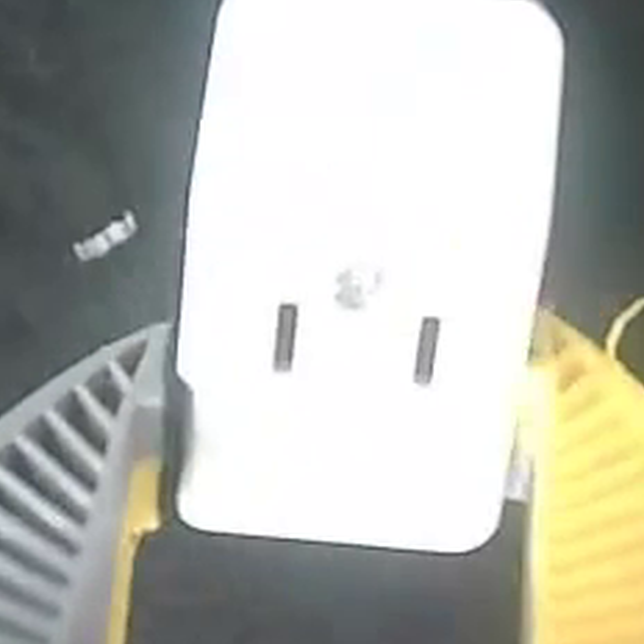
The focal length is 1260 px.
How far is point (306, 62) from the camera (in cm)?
11.0
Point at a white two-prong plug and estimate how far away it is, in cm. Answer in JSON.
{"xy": [373, 170], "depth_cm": 11.2}
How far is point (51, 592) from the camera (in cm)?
9.1
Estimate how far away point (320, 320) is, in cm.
11.5
